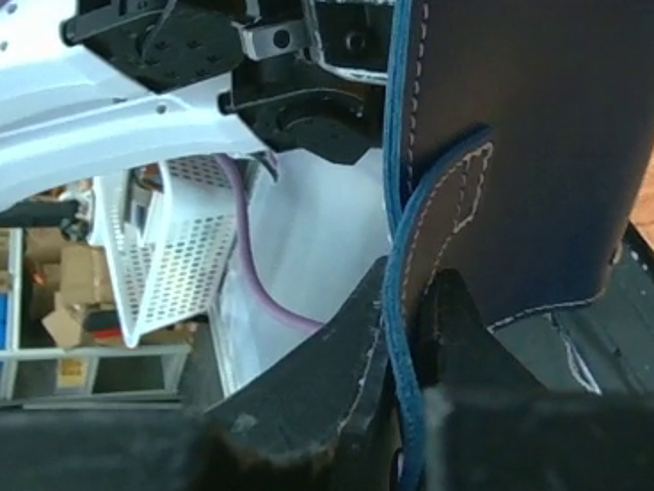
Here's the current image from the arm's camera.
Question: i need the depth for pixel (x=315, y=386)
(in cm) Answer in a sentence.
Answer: Pixel (x=315, y=386) sits 8.8cm from the camera.

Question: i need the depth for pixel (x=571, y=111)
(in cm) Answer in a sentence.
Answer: Pixel (x=571, y=111) sits 12.8cm from the camera.

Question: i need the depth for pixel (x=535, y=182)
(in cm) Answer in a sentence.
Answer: Pixel (x=535, y=182) sits 13.6cm from the camera.

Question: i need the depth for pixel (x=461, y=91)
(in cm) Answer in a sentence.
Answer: Pixel (x=461, y=91) sits 11.8cm from the camera.

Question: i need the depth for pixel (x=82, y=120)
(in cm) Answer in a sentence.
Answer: Pixel (x=82, y=120) sits 44.7cm from the camera.

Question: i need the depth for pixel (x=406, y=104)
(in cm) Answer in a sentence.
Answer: Pixel (x=406, y=104) sits 11.5cm from the camera.

